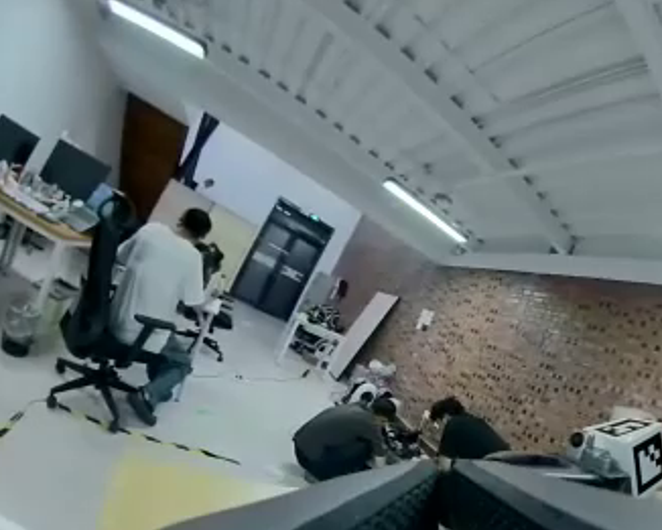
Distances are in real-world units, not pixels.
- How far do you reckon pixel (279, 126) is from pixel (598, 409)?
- Approx. 174.6 inches.
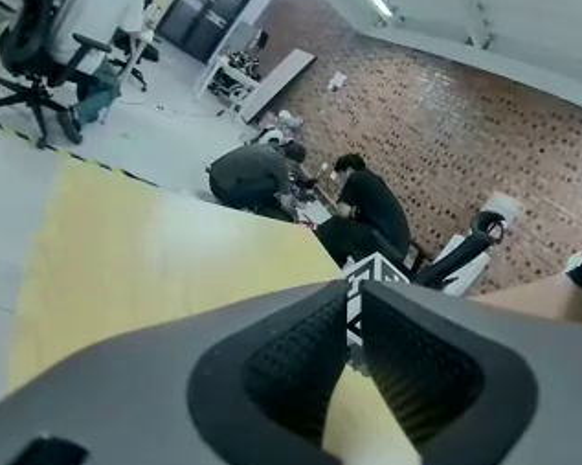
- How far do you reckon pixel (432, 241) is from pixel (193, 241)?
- Approx. 100.1 inches.
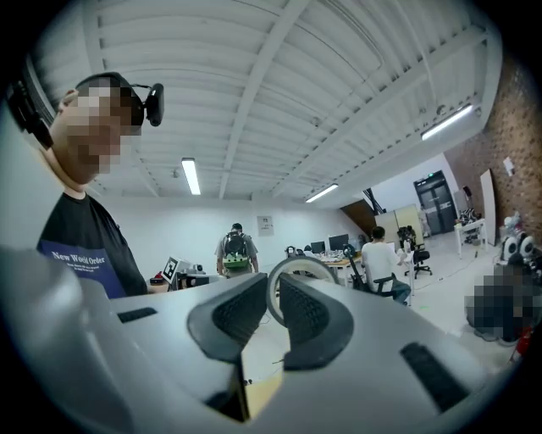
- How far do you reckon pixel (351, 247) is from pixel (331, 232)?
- Approx. 133.9 inches.
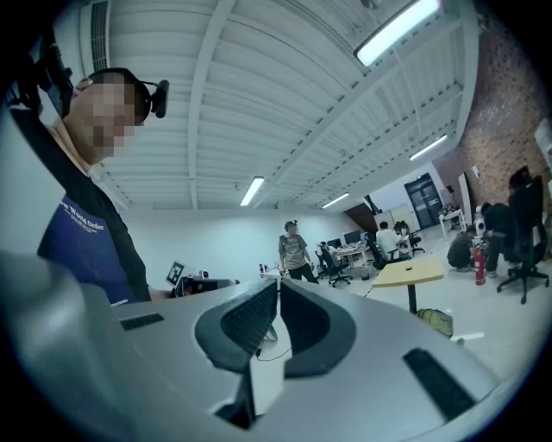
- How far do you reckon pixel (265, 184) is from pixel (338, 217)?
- Approx. 176.9 inches.
